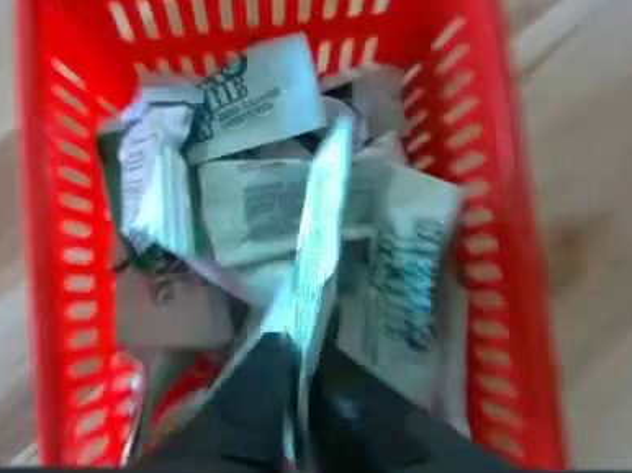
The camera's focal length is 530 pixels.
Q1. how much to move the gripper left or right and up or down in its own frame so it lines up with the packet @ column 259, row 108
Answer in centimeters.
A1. You'd move 0.8cm left and 4.8cm up.

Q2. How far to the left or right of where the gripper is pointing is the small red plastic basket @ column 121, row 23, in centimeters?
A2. That's 4.4cm left.

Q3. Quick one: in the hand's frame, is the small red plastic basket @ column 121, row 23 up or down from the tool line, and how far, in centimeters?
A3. Go 6.9cm up.

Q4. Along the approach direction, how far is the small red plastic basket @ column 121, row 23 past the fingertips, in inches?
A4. Roughly 2.2in ahead of the tips.

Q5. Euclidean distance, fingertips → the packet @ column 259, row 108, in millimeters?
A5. I estimate 64mm.

